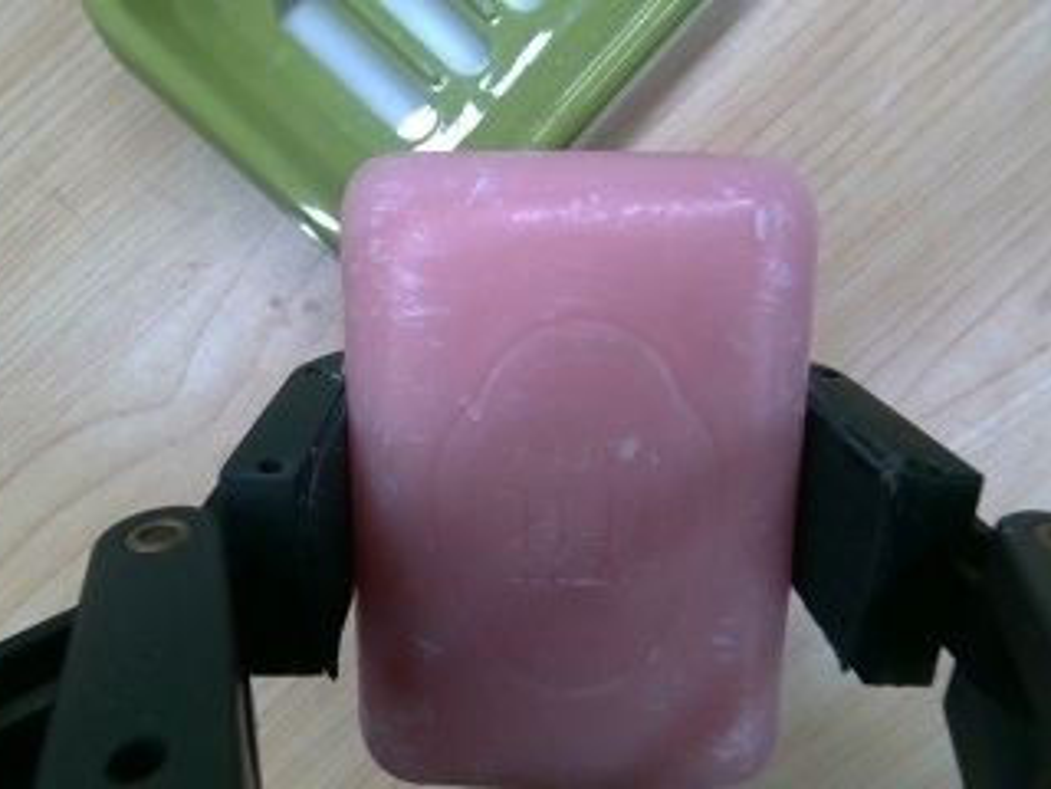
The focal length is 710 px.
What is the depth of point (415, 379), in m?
0.08
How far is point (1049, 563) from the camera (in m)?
0.07
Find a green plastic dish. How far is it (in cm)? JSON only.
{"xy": [559, 57], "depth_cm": 15.1}
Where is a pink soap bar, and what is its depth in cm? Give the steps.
Position in the image: (579, 287)
Edges: (353, 470), (796, 470)
Apparent size = 796 - 353 = 443 px
True size ≈ 5.2 cm
Depth = focal length * true size / apparent size = 710 * 5.2 / 443 = 8.3 cm
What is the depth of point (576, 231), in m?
0.07
